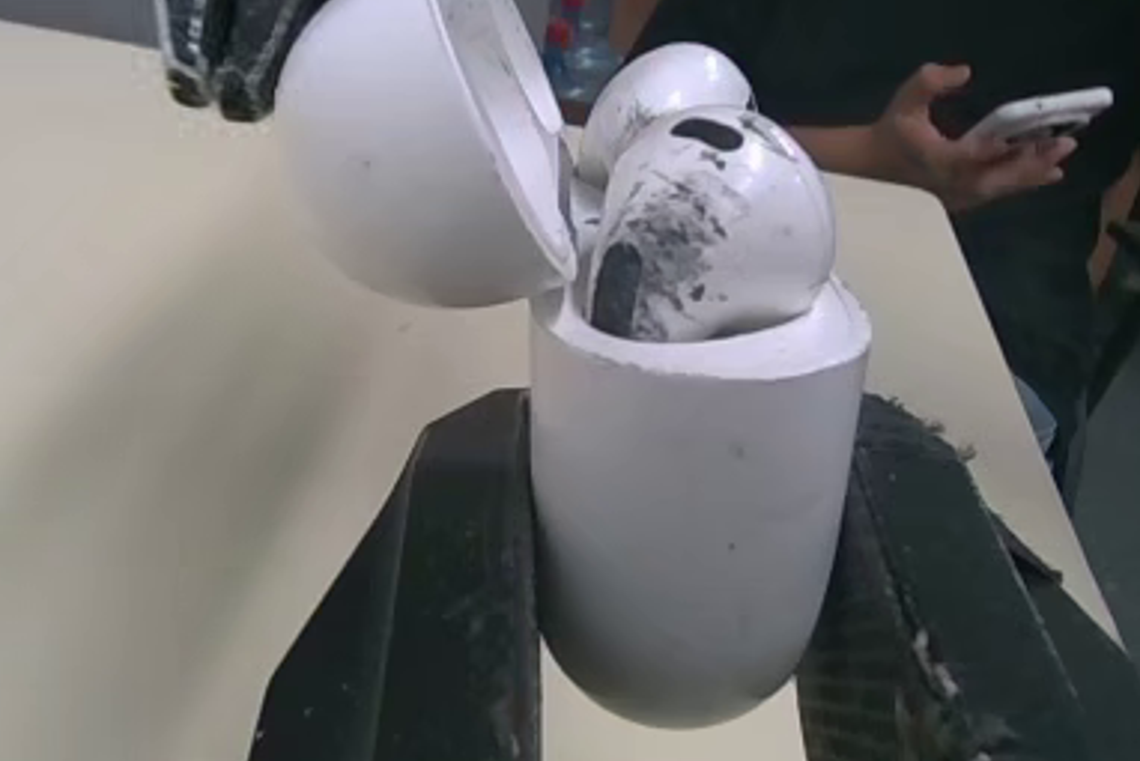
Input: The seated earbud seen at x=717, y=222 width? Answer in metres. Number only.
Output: 0.014
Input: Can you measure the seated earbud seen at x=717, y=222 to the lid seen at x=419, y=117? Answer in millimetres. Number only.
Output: 17
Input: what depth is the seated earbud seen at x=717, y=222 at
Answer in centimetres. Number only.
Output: 6.5
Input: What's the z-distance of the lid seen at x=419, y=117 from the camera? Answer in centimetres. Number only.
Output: 6.3
